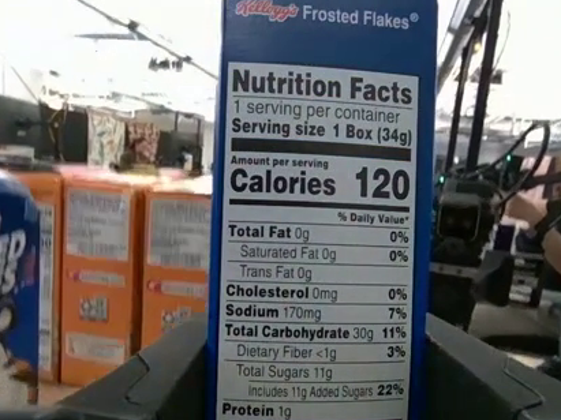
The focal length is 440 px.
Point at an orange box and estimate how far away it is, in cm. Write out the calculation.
Position in the image: (101, 257)
Edge pixels: (62, 276), (140, 275)
Span in the image = sqrt((140 - 62)^2 + (276 - 275)^2) = 78 px
Real span: about 4.4 cm
Depth = focal length * real span / span in the image = 440 * 4.4 / 78 = 24.8 cm
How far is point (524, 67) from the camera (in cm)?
402.8
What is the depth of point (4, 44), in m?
3.925
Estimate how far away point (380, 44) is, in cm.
8.0
